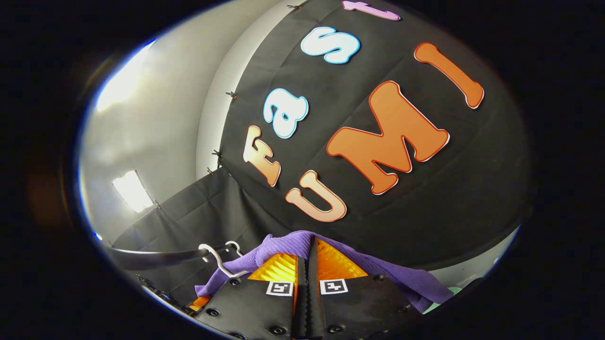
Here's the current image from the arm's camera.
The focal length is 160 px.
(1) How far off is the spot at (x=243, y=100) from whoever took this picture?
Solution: The depth is 78.4 cm.
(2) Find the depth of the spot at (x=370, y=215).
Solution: It's about 63.4 cm away.
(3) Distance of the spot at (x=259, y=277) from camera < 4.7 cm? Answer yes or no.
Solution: No.
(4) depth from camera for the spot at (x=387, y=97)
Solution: Around 39.0 cm.
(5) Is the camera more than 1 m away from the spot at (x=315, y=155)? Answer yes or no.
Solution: No.
